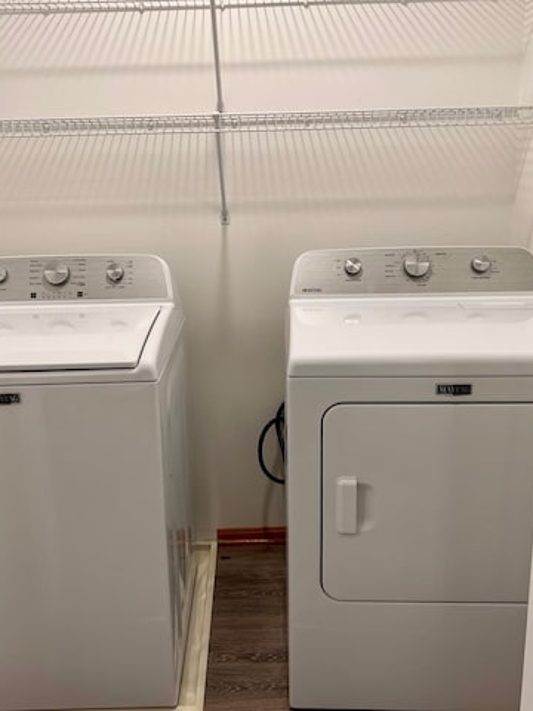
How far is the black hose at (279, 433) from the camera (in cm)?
247.7
